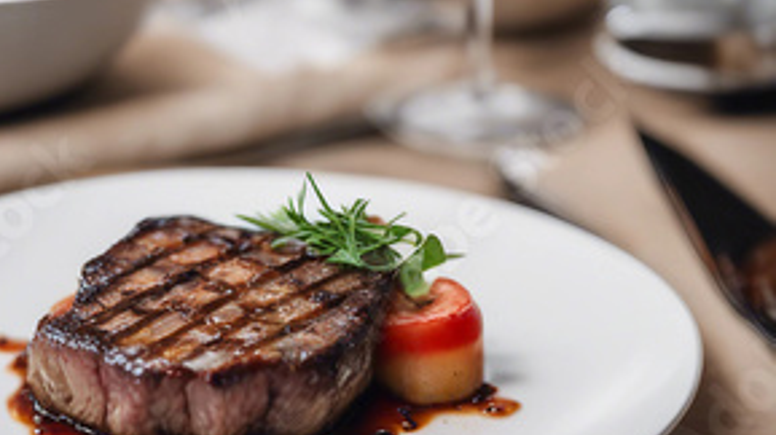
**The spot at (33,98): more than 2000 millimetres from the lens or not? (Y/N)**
N

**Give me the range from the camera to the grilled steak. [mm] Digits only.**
661

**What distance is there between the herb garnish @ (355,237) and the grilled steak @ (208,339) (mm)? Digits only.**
76

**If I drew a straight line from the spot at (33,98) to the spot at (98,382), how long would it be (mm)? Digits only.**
276

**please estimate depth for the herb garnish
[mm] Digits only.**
718

